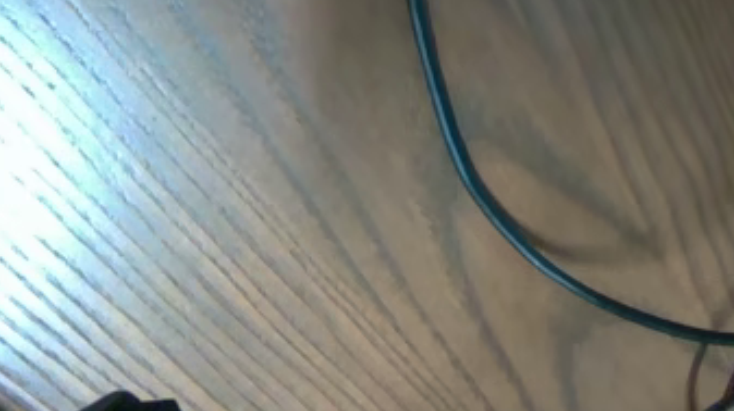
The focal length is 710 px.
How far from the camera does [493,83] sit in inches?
8.88

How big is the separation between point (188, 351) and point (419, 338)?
0.253 ft

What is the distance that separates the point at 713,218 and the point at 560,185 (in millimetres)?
71

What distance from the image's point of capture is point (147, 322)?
0.23 meters

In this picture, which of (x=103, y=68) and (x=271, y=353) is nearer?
(x=103, y=68)

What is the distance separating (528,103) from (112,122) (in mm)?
126

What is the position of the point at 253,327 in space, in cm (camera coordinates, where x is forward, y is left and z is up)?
(24.3, 3.6, -4.0)

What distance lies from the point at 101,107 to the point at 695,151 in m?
0.20

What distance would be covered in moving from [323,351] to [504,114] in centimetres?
10.2

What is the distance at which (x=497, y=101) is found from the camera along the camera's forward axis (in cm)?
22.8

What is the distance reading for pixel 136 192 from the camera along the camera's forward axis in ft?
0.72

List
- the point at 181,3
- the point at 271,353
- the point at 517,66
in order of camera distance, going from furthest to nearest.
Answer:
the point at 271,353
the point at 517,66
the point at 181,3

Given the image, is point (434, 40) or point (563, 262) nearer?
point (434, 40)

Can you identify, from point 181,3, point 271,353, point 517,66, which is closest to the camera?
point 181,3

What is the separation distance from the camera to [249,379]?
250 millimetres

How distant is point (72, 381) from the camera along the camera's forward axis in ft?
0.78

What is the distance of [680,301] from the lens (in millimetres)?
275

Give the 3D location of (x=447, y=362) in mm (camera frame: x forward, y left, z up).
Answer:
(263, -31, -58)

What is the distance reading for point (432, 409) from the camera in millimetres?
270

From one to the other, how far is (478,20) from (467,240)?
0.248 ft

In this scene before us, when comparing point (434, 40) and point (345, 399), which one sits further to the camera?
point (345, 399)

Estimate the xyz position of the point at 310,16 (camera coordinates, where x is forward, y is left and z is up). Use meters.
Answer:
(0.208, 0.016, 0.055)

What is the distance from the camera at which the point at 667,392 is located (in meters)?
0.29
